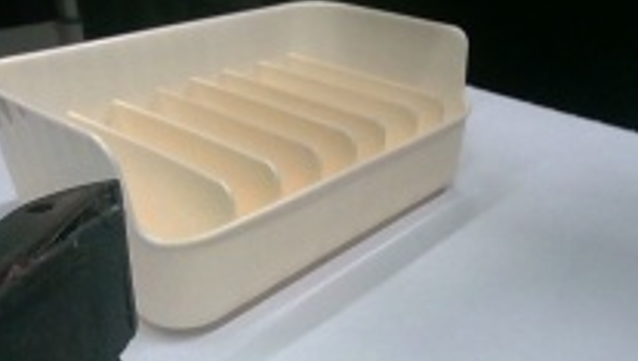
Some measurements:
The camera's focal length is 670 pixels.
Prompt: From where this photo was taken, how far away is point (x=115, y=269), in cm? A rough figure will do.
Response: 9 centimeters.

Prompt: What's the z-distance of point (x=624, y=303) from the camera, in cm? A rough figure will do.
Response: 30 centimeters.

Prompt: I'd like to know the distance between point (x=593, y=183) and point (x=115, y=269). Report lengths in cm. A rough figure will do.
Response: 38 centimeters.

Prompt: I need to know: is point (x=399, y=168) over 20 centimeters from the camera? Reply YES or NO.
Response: YES.

